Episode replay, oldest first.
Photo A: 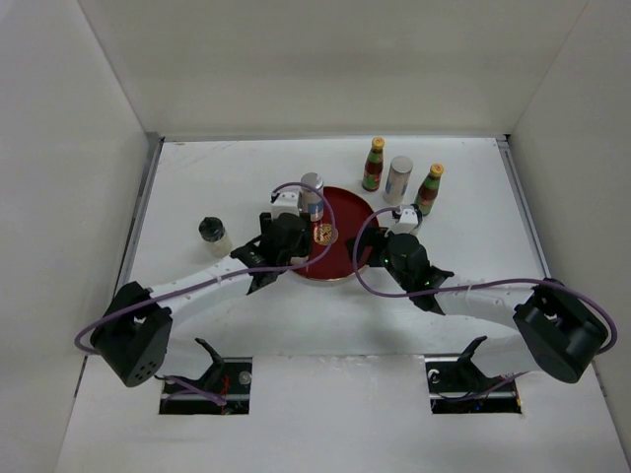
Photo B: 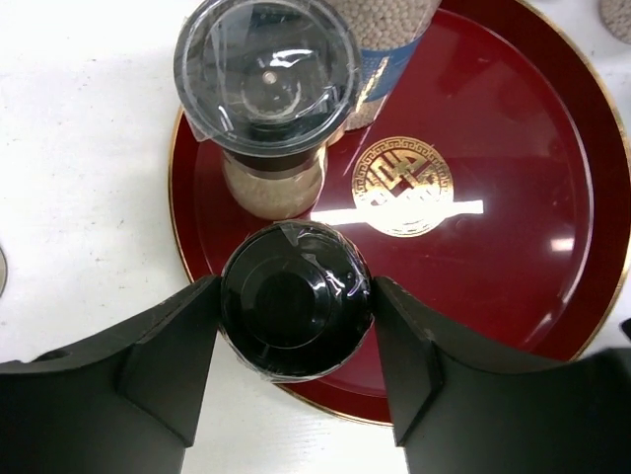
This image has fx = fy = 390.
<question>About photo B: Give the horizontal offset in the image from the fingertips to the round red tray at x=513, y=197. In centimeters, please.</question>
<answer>14.9 centimeters right</answer>
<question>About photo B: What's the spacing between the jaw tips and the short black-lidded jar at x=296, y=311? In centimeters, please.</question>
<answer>2.4 centimeters</answer>
